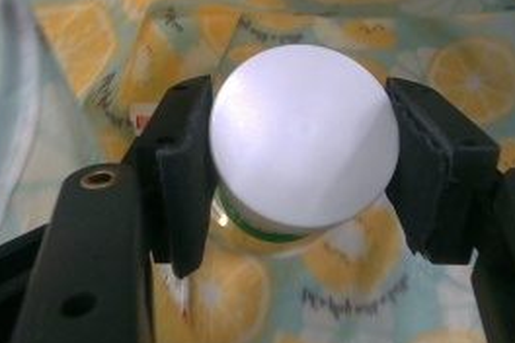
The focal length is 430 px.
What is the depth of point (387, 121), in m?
0.088
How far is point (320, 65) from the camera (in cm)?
8.9
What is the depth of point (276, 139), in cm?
8.2
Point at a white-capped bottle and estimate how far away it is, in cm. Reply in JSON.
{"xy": [301, 137], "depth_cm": 8.3}
